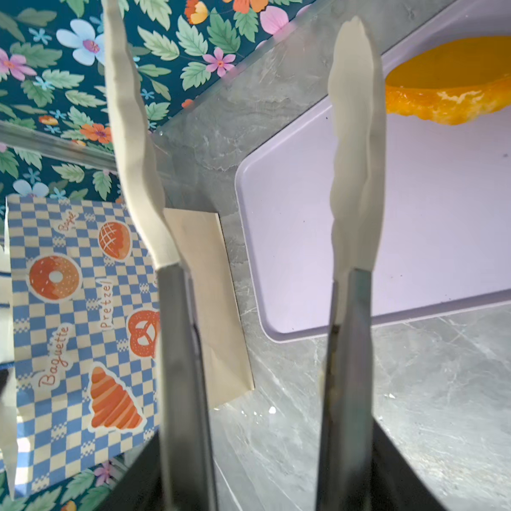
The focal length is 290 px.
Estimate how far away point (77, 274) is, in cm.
31.1
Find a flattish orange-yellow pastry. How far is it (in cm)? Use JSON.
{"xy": [476, 80], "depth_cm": 23.3}
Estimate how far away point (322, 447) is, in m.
0.064
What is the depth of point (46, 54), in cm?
47.8
